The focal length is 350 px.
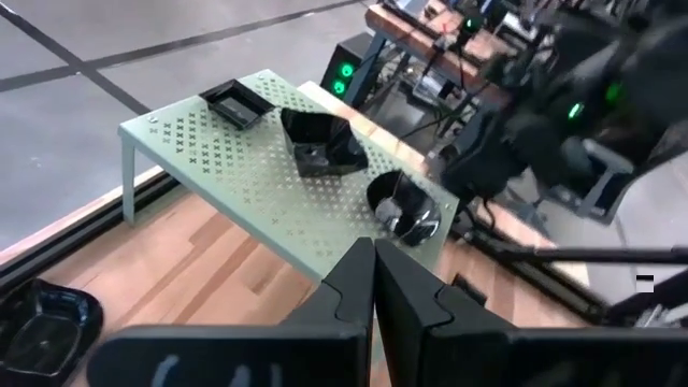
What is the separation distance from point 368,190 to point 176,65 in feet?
7.40

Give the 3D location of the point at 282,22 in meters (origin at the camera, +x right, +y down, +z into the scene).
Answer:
(-0.612, -1.665, 3.307)

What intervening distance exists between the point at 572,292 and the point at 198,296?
67.4 cm

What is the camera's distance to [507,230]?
73.3 cm

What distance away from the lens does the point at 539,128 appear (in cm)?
33.4

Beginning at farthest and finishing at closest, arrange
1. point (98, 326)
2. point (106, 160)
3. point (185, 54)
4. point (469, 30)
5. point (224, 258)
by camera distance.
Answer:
point (185, 54) > point (469, 30) > point (106, 160) > point (224, 258) > point (98, 326)

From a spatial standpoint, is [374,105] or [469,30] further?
[374,105]

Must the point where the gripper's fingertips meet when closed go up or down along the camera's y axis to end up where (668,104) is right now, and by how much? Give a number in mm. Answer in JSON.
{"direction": "up", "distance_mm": 85}

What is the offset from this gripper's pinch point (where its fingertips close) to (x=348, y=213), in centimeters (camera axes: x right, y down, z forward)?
(-0.7, -0.1, 25.3)

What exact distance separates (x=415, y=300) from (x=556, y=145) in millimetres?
334

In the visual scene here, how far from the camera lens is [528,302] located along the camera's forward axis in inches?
24.76

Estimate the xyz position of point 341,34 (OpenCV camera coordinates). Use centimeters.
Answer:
(-5.3, -173.5, 372.8)

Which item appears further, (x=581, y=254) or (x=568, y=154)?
(x=581, y=254)

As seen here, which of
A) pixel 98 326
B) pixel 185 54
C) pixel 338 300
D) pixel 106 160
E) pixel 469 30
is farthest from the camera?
pixel 185 54

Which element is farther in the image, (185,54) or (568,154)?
(185,54)

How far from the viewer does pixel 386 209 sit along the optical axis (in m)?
0.37

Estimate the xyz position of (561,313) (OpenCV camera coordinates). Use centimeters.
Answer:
(40.5, 22.0, 64.8)

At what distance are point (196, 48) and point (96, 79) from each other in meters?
0.77

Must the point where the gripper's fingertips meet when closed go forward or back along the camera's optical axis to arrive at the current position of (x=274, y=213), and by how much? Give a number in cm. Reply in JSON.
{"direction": "forward", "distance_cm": 21.4}

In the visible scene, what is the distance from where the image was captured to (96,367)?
0.04 m

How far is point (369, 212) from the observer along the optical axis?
376mm

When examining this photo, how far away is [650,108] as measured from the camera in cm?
25.6

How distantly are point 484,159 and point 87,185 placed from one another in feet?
5.06

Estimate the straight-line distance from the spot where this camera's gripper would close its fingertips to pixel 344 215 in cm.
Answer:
24.9

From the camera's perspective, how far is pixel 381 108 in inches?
104.66

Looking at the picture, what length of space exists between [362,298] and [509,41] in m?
2.42

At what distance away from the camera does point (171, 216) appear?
44.8 centimetres
